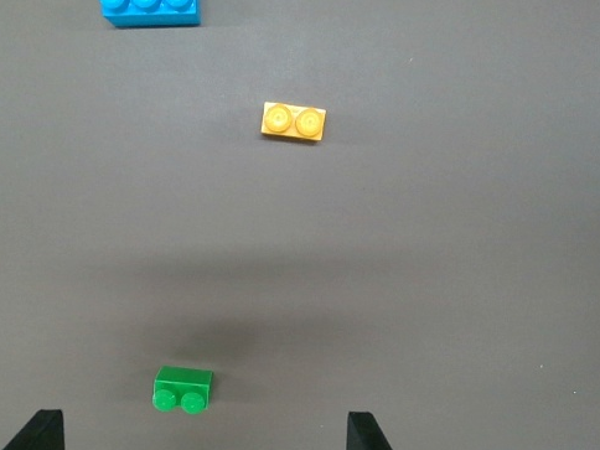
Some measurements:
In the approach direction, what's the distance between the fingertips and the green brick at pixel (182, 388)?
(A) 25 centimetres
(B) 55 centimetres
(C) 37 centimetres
C
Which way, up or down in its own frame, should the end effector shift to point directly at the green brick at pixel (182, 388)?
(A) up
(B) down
B
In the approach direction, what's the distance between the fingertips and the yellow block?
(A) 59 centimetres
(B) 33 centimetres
B
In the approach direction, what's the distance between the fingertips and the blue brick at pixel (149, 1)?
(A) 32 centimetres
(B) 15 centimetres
A
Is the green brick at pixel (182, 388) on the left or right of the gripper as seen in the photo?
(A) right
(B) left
B
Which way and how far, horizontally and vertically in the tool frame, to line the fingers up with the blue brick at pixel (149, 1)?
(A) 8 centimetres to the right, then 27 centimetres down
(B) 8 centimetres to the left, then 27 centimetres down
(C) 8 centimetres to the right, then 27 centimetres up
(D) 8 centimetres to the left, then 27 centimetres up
D
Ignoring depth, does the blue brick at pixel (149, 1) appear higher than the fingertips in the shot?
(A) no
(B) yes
B
